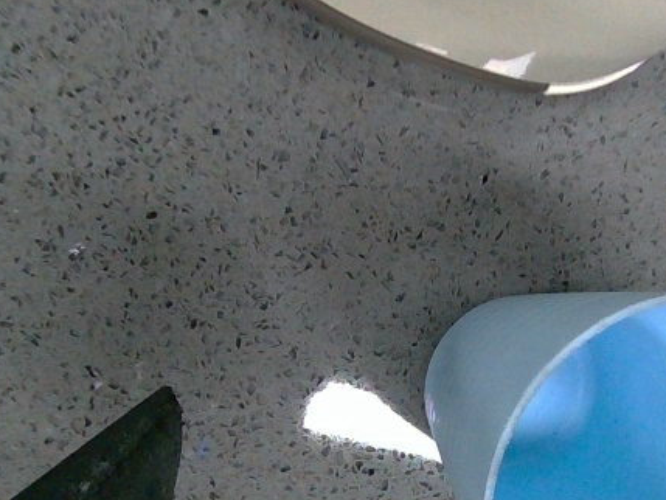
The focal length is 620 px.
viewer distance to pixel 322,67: 17.9 cm.
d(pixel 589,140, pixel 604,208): 2.2 cm.
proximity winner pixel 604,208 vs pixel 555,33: Pixel 555,33.
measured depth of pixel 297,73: 17.8 cm.
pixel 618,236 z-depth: 19.1 cm.
